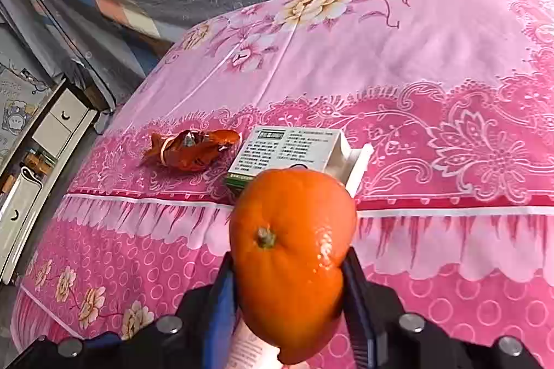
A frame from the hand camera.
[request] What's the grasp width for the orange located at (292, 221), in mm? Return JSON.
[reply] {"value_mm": 35}
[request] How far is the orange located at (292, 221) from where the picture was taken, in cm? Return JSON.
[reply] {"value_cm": 10.3}
